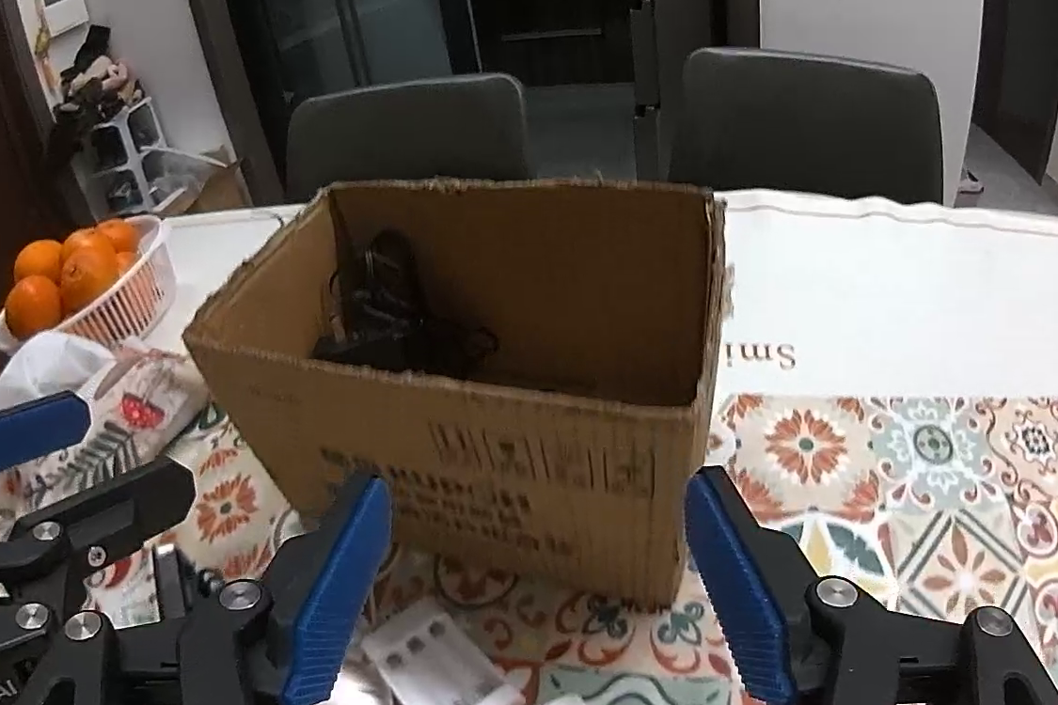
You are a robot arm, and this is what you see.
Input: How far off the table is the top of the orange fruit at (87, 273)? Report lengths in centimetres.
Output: 11.4
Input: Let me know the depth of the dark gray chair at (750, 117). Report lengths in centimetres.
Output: 68.8
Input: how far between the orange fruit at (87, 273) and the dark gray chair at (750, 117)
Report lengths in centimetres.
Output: 79.1
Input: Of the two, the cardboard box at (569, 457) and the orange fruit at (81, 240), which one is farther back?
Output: orange fruit
